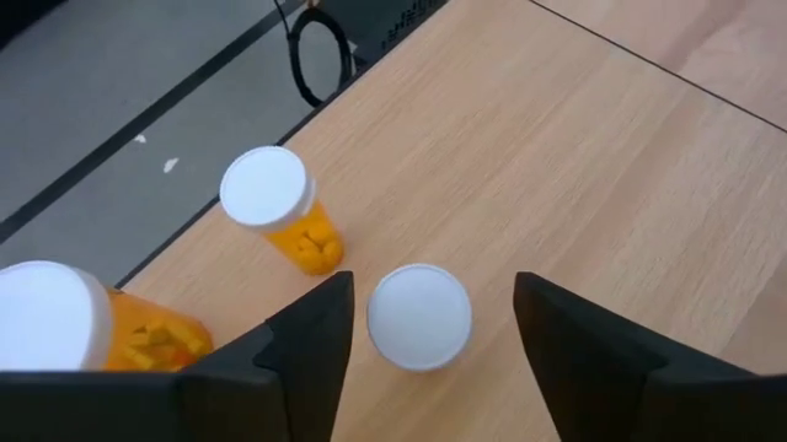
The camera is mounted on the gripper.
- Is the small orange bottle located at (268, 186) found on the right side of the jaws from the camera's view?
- no
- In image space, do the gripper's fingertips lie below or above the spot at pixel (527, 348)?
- above
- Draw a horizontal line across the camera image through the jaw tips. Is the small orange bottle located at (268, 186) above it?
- yes
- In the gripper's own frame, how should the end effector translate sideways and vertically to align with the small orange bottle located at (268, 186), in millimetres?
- left: 46 millimetres, up: 27 millimetres
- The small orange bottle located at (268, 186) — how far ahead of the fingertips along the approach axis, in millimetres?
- 12 millimetres
